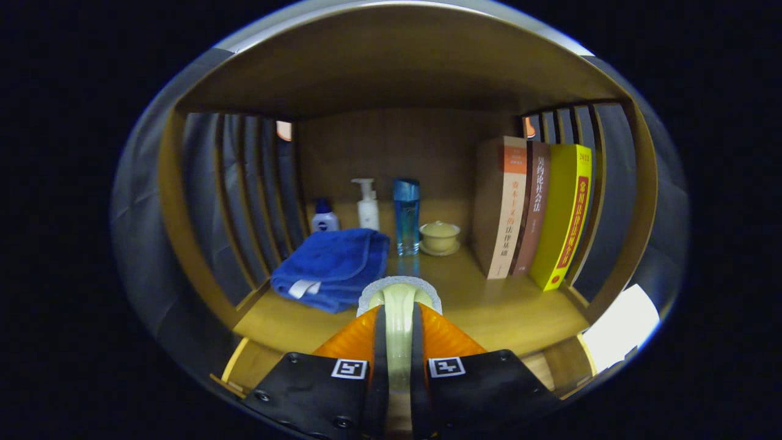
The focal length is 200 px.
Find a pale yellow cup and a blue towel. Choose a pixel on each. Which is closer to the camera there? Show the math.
Pale yellow cup: pixel (438, 233), depth ≈ 41.2 cm
Blue towel: pixel (340, 257), depth ≈ 30.3 cm
Compare the depths: 30.3 < 41.2
Answer: blue towel
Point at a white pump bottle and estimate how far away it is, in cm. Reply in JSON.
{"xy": [368, 203], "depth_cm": 44.0}
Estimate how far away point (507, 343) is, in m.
0.189
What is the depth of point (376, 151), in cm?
43.1
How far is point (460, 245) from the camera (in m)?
0.485
